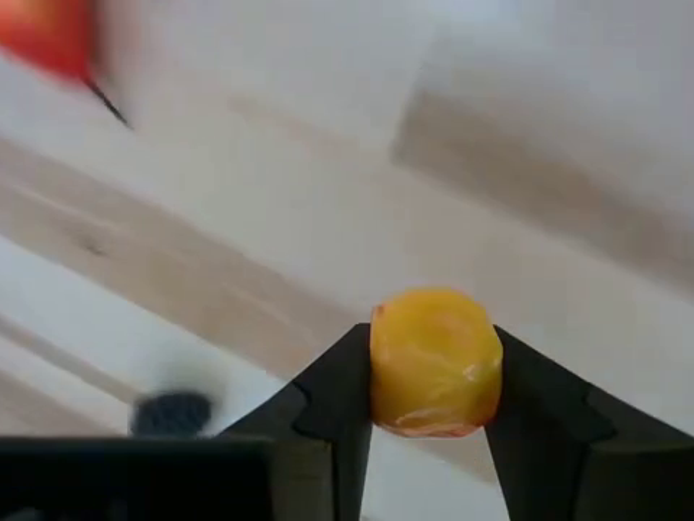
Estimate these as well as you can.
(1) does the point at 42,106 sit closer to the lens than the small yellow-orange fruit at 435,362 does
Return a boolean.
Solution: false
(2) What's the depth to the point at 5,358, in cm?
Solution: 21.1cm
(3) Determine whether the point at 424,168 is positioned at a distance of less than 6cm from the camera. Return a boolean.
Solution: false
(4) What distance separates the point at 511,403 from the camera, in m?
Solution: 0.080m
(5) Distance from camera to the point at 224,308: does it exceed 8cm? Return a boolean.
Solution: true
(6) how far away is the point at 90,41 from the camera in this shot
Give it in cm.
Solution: 15.6cm
